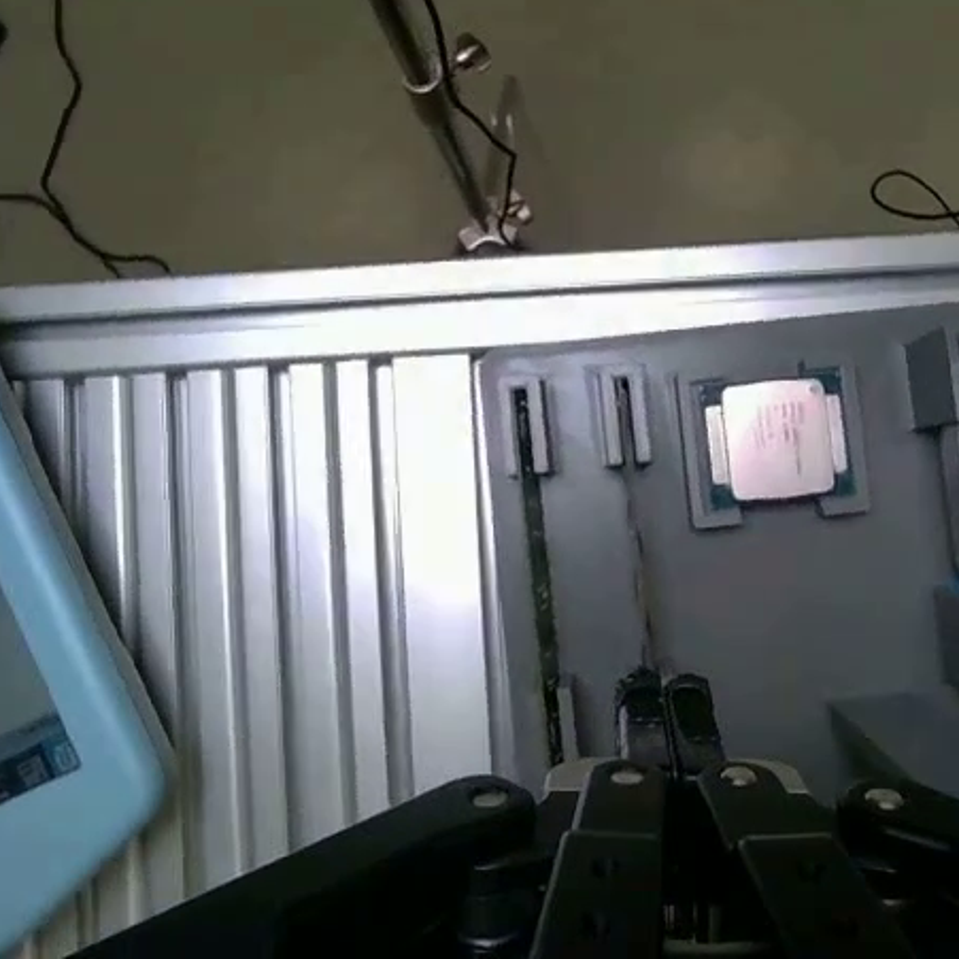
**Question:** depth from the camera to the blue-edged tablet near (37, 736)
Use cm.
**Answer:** 27.8

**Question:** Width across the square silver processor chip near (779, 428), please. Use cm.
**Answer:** 4.1

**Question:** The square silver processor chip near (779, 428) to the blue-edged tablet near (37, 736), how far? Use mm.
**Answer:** 275

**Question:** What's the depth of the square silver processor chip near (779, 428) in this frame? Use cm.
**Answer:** 30.2

